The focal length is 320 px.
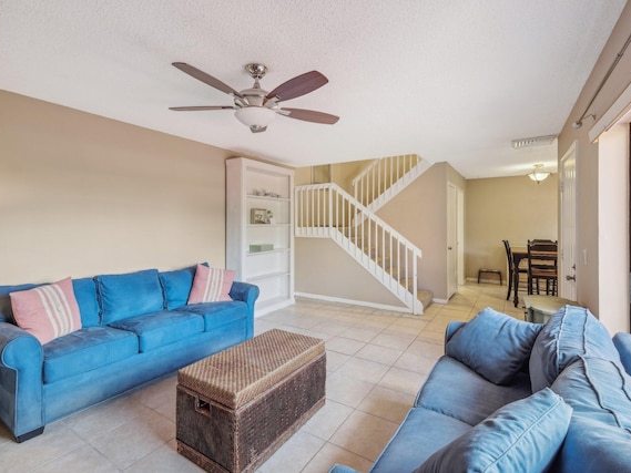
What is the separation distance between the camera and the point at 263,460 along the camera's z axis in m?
1.79

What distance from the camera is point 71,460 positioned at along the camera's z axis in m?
1.80

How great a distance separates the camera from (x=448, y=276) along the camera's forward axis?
18.2 feet

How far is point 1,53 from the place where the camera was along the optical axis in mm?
2010

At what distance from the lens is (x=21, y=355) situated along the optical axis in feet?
6.19

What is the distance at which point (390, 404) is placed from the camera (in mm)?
2382

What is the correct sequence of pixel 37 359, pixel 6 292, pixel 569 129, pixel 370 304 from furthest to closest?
pixel 370 304
pixel 569 129
pixel 6 292
pixel 37 359

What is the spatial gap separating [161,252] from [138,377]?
61.4 inches

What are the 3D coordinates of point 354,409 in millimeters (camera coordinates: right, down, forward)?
(284, 1272, 2321)

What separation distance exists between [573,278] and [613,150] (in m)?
1.33

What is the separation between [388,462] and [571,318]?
1288mm

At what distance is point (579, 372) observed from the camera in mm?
1175

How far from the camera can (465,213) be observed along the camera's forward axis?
7480 mm

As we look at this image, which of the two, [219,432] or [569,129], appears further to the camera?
[569,129]

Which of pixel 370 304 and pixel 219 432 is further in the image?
pixel 370 304

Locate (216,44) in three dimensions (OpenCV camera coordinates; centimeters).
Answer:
(-60, -117, 192)

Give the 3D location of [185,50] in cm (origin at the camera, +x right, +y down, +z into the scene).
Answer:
(-82, -118, 198)

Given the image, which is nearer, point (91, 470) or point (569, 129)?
point (91, 470)

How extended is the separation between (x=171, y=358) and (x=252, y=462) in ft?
4.68

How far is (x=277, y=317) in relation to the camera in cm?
464

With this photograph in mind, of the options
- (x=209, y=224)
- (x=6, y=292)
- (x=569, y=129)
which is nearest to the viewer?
(x=6, y=292)

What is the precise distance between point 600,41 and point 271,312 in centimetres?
448

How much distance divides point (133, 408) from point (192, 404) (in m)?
0.91
